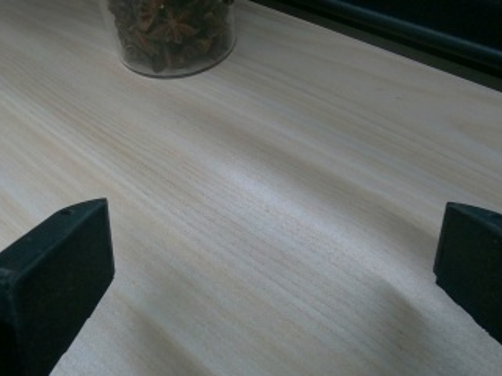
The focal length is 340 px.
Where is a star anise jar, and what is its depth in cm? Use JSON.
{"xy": [174, 33], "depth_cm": 15.4}
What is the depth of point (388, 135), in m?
0.142
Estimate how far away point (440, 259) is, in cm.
8.7
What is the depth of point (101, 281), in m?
0.077
